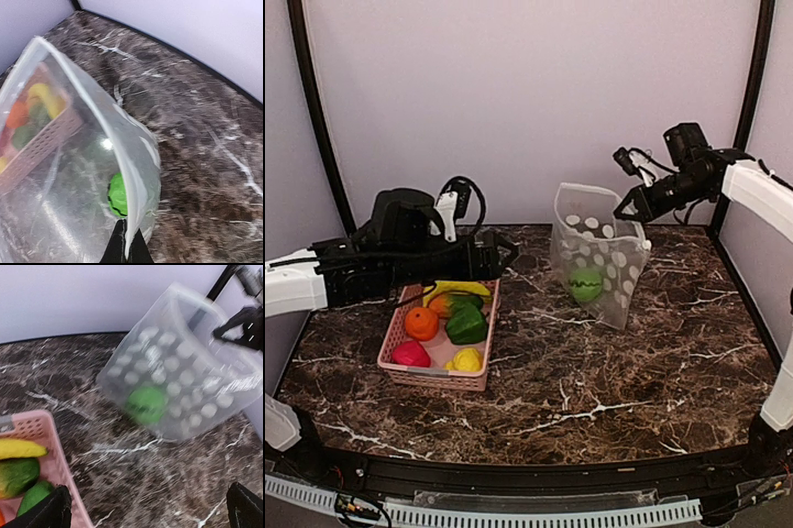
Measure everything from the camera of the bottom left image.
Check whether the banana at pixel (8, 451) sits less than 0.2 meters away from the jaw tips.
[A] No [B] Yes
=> [A] No
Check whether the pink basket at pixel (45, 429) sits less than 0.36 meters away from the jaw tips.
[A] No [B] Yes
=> [B] Yes
